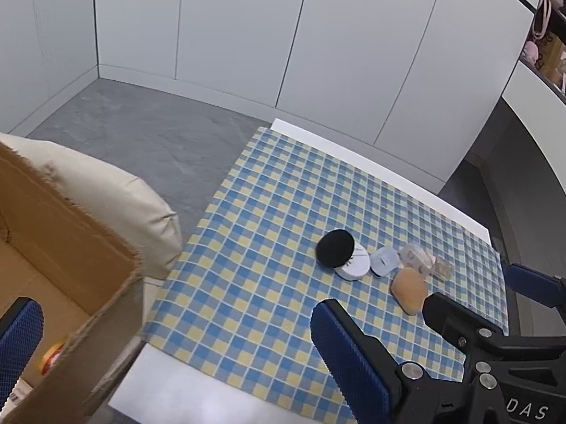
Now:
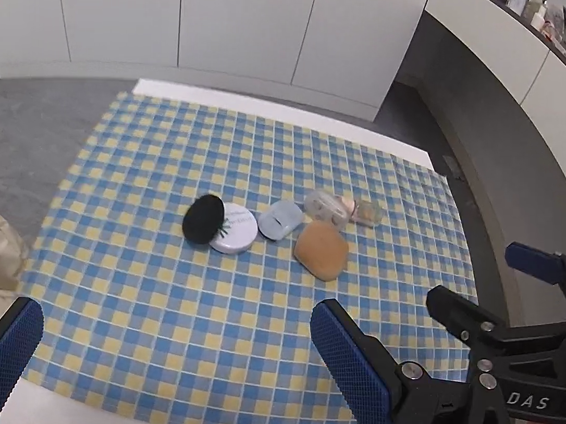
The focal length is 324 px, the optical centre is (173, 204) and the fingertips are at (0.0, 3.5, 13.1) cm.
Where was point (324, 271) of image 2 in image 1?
[412, 307]
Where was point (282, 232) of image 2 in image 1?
[385, 271]
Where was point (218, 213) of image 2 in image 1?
[350, 246]
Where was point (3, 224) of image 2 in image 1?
[174, 215]
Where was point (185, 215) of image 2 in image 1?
[318, 243]
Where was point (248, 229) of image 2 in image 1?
[364, 263]
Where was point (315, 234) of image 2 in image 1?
[407, 277]
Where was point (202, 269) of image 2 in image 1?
[328, 288]
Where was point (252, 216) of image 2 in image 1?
[367, 254]
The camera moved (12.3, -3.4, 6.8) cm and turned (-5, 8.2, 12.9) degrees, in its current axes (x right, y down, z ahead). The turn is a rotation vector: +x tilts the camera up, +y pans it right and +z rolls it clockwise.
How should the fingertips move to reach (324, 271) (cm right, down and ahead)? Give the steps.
Same point in image 1: (412, 307)
Lens distortion: too large to triangulate
Depth ≈ 30.5 cm
Right of the camera ≈ 15.7 cm
Down from the camera ≈ 7.0 cm
Offset = (right, down, depth) − fingertips = (15.7, 7.0, 30.5) − (0.0, 3.5, 13.1) = (15.7, 3.5, 17.4) cm
If I closed now, would that point be between the fingertips? no
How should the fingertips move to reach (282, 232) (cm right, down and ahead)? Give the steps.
Same point in image 1: (385, 271)
Lens distortion: too large to triangulate
Depth ≈ 33.6 cm
Right of the camera ≈ 11.8 cm
Down from the camera ≈ 3.0 cm
Offset = (right, down, depth) − fingertips = (11.8, 3.0, 33.6) − (0.0, 3.5, 13.1) = (11.8, -0.5, 20.5) cm
If I closed now, would that point be between the fingertips? no
